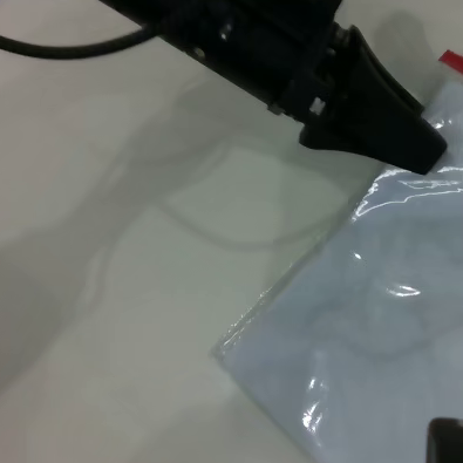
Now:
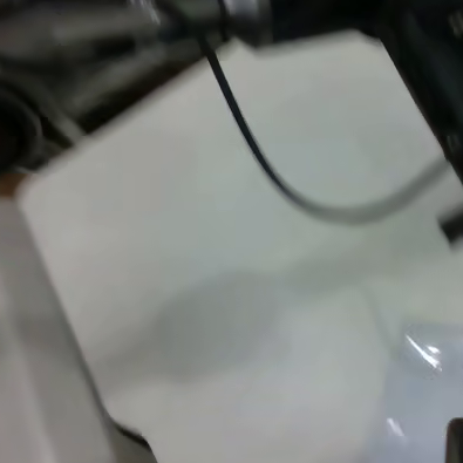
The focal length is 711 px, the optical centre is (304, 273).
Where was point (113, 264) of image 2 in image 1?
out of view
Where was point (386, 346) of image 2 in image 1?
[261, 317]
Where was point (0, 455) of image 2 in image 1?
out of view
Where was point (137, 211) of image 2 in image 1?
out of view
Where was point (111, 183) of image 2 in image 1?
out of view
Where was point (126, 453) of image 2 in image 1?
out of view
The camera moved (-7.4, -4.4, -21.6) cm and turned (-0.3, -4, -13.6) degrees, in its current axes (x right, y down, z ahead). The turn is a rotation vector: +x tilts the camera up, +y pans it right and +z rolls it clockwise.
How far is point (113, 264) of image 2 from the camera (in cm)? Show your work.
Match in image 1: out of view, so can't triangulate
Depth ~ 79.7 cm
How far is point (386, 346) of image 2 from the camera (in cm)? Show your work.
Match in image 1: (261, 317)
Lens distortion: small
With the camera's turn undone = (261, 317) rotated by (0.3, 4, 13.6) degrees = (302, 308)
Parallax in x = 302 - 386 = -84 px
Pixels from centre = 302 - 304 = -2 px
Depth = (focal length * move right - pixels from centre * move ahead) / parallax = (711 * (-7.4) - (-2) * (-21.6)) / (-84) = (-5261.4 - 43.2) / (-84) = -5304.6 / (-84) = 63.2 cm
